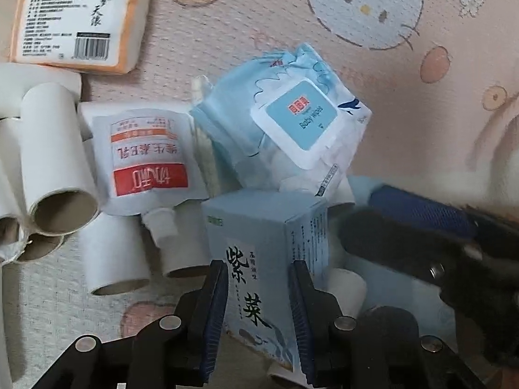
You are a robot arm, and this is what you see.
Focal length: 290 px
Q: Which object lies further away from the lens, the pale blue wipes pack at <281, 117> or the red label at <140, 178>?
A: The more distant is the pale blue wipes pack.
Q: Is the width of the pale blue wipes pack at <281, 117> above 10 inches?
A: nope
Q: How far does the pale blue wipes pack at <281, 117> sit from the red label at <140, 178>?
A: I get 10.4 centimeters.
